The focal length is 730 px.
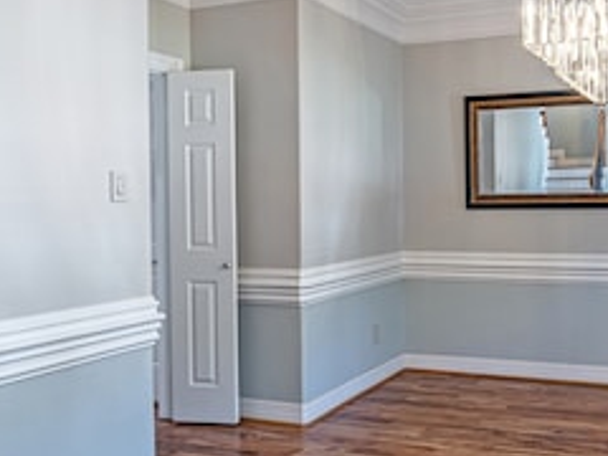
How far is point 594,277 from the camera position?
4670mm

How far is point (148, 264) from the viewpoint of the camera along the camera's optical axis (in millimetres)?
3163

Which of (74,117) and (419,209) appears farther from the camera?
(419,209)

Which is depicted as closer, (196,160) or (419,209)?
(196,160)

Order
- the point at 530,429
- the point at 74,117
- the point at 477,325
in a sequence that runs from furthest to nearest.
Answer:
the point at 477,325 → the point at 530,429 → the point at 74,117

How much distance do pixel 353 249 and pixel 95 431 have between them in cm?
212

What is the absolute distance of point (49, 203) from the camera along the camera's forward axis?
8.99 ft

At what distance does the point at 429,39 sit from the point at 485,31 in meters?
0.42

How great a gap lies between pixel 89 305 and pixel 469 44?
3237 millimetres

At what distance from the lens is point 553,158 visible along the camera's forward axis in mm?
4743

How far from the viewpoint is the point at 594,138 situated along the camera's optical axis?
15.1ft

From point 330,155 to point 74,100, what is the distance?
191 cm

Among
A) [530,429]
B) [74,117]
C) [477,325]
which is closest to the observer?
[74,117]

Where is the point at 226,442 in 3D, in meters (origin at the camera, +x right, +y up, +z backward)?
(-0.37, -1.10, -4.08)

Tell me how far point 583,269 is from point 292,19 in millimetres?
2505

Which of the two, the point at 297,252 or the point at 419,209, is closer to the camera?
the point at 297,252

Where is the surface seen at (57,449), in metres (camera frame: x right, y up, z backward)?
(-0.84, -0.77, -2.87)

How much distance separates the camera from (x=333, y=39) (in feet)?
14.5

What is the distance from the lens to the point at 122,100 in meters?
3.01

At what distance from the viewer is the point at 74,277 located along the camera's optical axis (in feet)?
9.37

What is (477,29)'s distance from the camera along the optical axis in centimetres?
490

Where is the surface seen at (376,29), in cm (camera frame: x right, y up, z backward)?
(51, 137, -487)

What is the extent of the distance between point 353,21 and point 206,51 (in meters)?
0.95
